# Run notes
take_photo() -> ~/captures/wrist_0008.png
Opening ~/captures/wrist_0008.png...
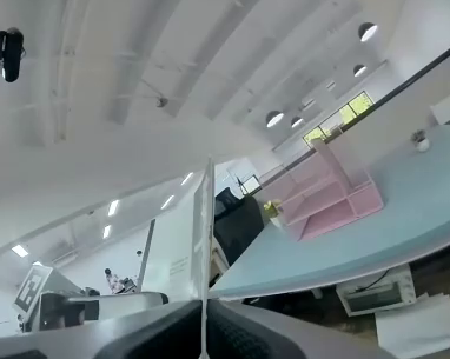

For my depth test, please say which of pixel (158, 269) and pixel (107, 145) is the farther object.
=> Pixel (107, 145)
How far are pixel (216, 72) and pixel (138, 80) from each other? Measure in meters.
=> Roughly 1.91 m
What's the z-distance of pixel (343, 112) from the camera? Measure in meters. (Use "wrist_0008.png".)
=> Roughly 5.56 m
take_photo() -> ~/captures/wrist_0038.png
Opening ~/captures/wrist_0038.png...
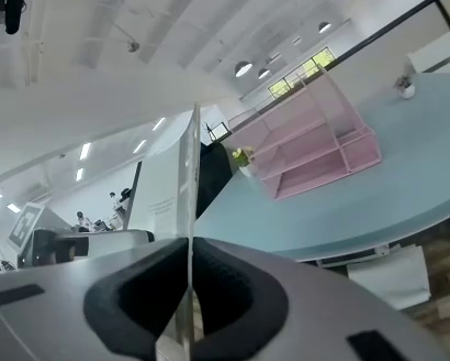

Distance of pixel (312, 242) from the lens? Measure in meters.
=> Roughly 0.30 m
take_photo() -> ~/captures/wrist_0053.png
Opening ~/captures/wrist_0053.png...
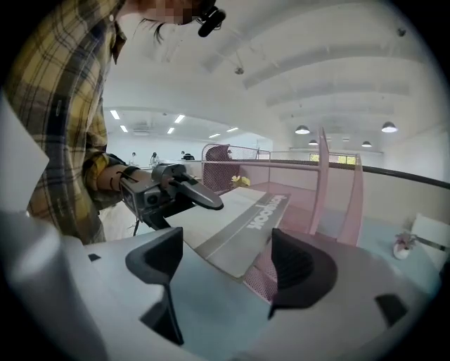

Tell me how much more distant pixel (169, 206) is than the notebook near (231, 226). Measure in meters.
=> Roughly 0.05 m
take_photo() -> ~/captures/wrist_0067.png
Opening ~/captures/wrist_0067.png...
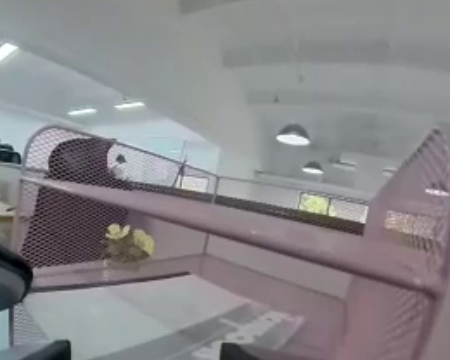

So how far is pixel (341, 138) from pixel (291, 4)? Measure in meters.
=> Roughly 3.15 m
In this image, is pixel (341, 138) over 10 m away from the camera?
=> No
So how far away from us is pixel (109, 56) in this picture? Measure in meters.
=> Roughly 3.01 m
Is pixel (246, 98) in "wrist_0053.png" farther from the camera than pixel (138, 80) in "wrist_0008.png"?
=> Yes
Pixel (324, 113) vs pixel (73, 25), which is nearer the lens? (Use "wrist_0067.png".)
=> Pixel (73, 25)
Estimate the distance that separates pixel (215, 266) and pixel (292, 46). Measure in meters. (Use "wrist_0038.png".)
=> Roughly 6.82 m
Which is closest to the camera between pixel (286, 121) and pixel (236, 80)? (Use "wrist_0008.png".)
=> Pixel (236, 80)
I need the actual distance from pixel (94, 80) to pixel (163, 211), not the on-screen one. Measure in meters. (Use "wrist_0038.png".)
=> Roughly 3.61 m
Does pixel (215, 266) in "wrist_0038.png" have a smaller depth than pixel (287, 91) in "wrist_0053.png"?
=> Yes
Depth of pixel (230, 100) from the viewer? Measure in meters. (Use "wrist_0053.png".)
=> Roughly 3.01 m
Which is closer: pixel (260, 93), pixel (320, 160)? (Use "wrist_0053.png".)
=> Pixel (320, 160)
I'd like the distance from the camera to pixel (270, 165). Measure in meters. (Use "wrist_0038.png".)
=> Roughly 0.52 m
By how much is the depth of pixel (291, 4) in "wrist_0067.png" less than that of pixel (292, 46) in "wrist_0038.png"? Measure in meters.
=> 1.26 m
